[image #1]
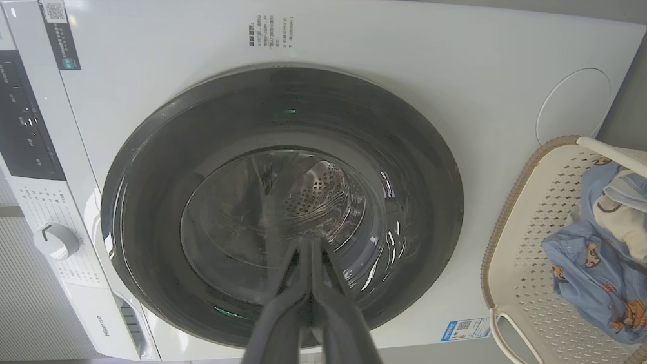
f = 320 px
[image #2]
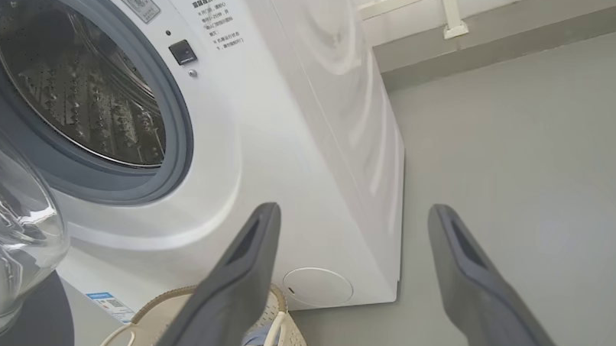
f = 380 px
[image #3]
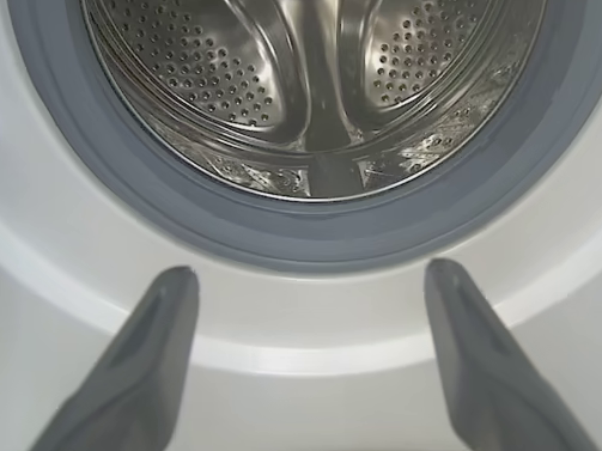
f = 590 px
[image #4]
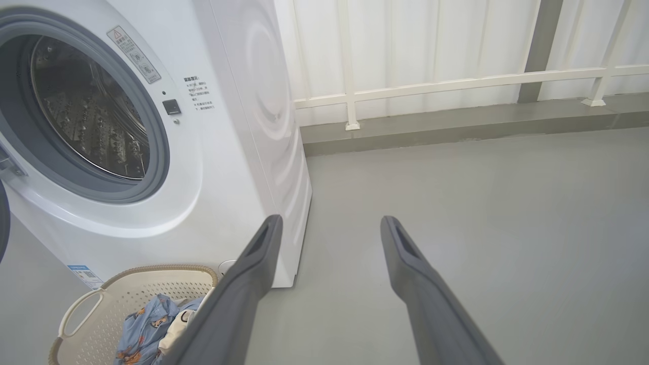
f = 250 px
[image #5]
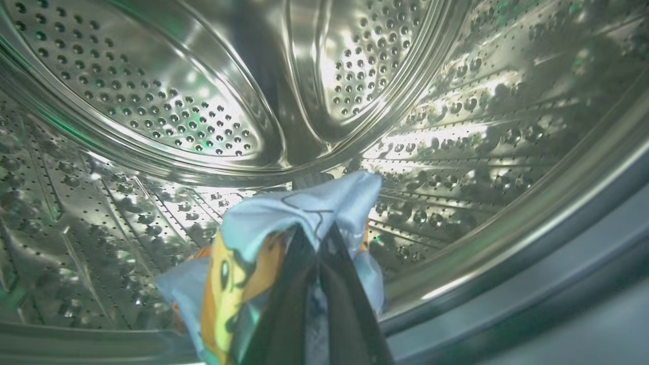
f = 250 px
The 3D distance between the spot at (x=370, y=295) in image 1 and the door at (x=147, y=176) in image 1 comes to 39 centimeters.
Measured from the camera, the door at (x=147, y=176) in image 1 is 36 centimeters away.
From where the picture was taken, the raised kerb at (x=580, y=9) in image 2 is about 98 centimeters away.
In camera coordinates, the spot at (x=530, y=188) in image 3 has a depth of 39 centimeters.
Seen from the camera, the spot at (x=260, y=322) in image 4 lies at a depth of 59 centimeters.
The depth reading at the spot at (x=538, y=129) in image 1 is 46 centimeters.
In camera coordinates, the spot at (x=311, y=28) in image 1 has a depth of 37 centimeters.
